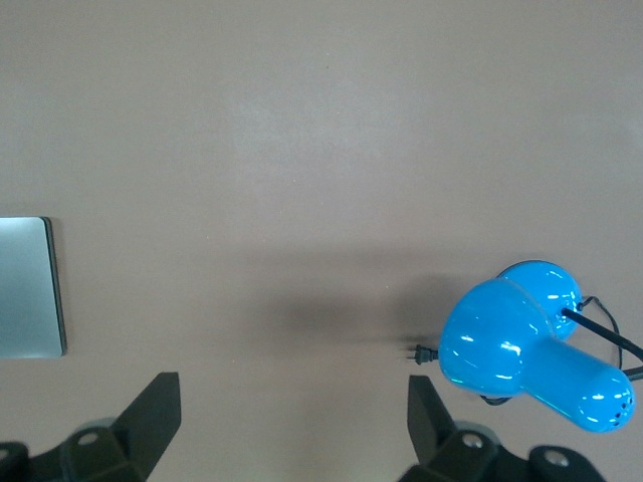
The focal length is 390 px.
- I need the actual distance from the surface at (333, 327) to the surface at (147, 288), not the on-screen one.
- Approx. 11.1 in
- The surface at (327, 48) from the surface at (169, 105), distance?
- Approx. 9.0 in
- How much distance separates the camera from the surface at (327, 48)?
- Approx. 20.5 in
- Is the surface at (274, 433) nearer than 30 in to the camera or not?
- Yes
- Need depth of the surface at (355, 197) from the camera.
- Approx. 21.7 in
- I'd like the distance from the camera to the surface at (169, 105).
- Approx. 21.0 in
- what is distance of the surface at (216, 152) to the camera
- Approx. 21.3 in
